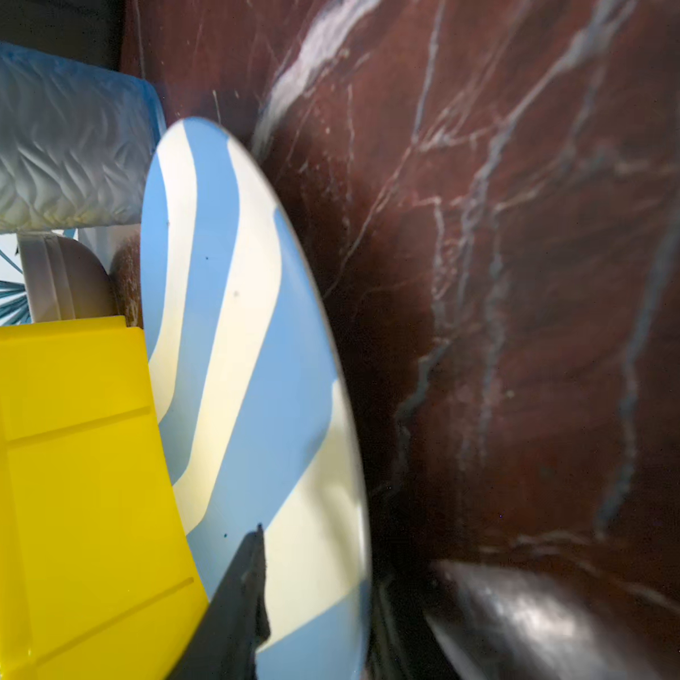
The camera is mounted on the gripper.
Camera frame question: should the TCP go up or down to point at the yellow plastic bin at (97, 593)? down
How far apart sideways are the gripper tips and the yellow plastic bin, and in what direction? 99 mm to the left
How far is the yellow plastic bin from where the picture was taken? 182 mm
